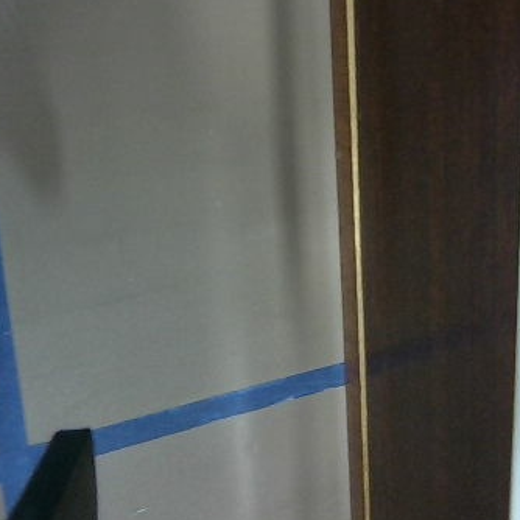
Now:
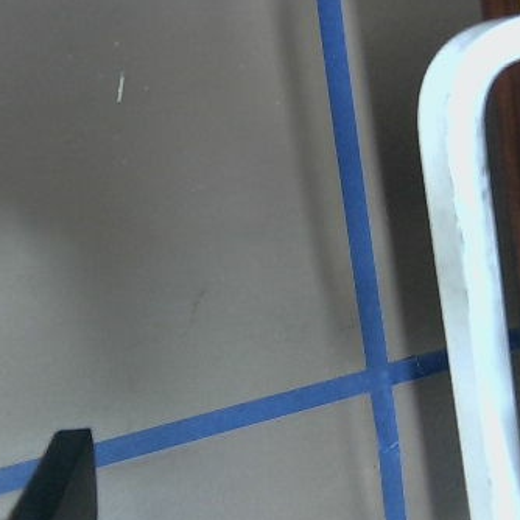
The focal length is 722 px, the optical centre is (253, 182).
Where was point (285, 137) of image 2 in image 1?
out of view
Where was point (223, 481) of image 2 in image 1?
out of view
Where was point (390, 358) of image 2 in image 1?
[32, 440]
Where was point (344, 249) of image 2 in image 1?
out of view
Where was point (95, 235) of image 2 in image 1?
out of view
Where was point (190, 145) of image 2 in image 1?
out of view
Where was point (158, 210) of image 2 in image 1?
out of view
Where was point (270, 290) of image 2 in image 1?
out of view
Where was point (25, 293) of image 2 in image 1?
out of view
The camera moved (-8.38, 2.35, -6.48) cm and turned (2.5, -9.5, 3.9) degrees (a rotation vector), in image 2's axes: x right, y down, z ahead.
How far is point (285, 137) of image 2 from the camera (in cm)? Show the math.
Match in image 1: out of view, so can't triangulate
Estimated depth ≈ 27.9 cm
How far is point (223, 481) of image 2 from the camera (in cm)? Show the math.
Match in image 1: out of view, so can't triangulate
Estimated depth ≈ 28.8 cm
